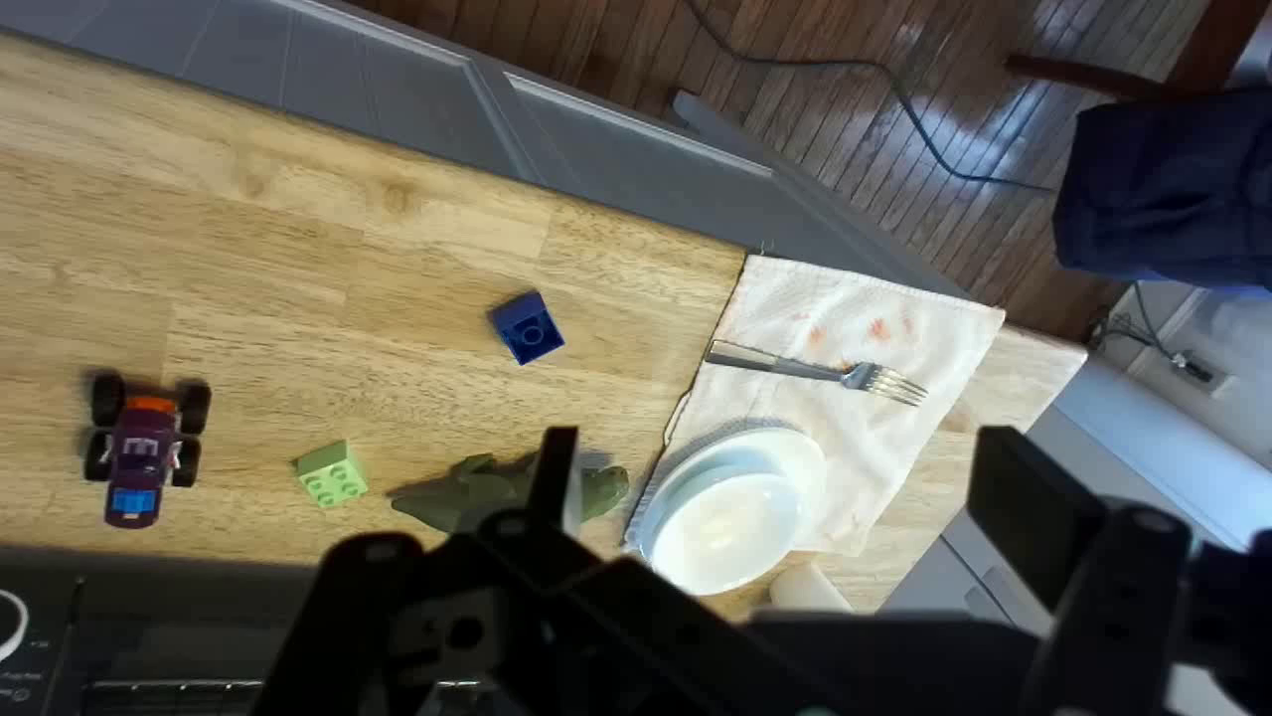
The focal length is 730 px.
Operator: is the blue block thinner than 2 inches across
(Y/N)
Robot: Y
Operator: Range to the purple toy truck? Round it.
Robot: The purple toy truck appears at a camera distance of 15 inches.
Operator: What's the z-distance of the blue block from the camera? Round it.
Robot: By my estimate, the blue block is 18 inches from the camera.
